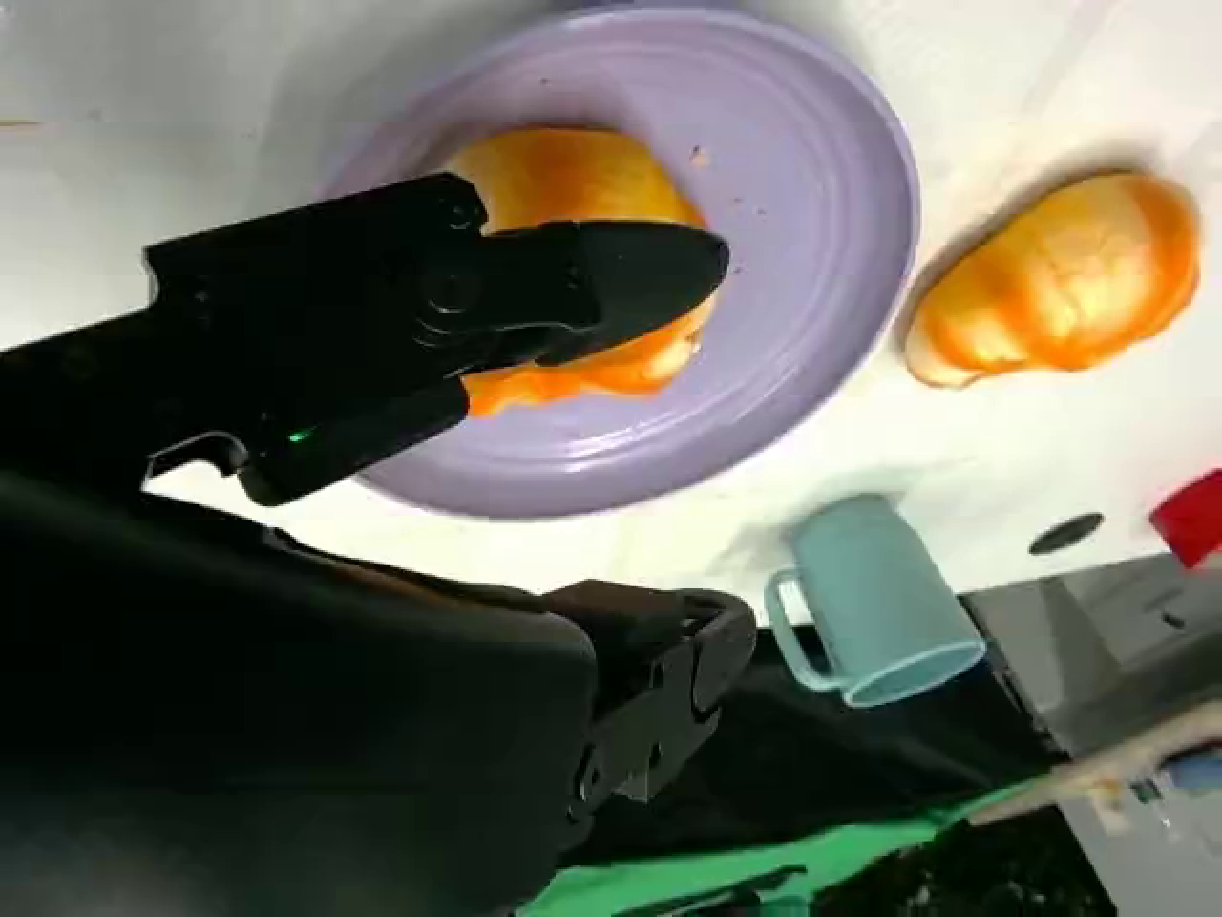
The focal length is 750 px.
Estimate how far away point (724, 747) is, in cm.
84.3
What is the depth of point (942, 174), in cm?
24.0
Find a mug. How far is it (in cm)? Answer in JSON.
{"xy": [892, 625], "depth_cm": 36.9}
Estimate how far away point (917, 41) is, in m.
0.200
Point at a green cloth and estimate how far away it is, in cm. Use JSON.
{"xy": [833, 854], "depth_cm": 96.4}
